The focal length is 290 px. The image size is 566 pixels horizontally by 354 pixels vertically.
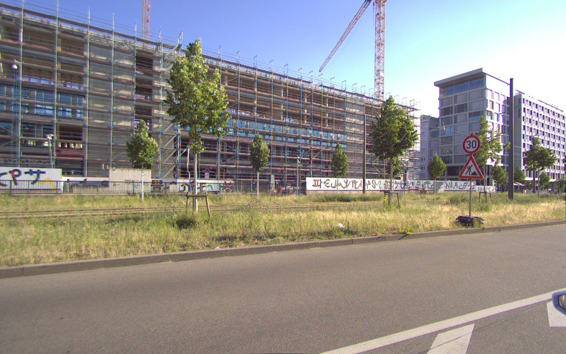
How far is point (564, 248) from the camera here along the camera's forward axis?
6.63 metres

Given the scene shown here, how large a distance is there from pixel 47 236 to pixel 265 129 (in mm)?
43830

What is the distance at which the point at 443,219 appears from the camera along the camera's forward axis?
926 cm

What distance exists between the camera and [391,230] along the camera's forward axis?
779cm

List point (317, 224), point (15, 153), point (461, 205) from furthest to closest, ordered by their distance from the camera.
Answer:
1. point (15, 153)
2. point (461, 205)
3. point (317, 224)

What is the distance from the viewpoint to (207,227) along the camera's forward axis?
778 cm

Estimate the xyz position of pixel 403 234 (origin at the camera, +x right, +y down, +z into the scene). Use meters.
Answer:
(3.06, 1.38, 7.48)

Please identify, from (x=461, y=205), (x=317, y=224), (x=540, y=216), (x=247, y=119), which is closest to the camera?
(x=317, y=224)

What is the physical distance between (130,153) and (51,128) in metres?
19.6

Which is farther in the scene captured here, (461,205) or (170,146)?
(170,146)

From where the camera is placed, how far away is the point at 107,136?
126ft

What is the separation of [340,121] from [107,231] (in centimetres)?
5922

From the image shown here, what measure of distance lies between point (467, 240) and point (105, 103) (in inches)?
1711

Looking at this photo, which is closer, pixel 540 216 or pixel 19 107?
pixel 540 216

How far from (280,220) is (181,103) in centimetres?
489

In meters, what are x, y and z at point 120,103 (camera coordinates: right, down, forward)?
(-22.30, -9.82, 39.25)

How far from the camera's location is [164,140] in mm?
42258

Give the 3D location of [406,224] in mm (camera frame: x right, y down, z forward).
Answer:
(3481, 1248, 8312)

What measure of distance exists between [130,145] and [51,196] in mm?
6310

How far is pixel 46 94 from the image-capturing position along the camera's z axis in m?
34.4

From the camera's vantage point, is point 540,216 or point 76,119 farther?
point 76,119

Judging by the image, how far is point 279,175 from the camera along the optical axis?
5248 cm

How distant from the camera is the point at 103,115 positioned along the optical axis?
3816 cm
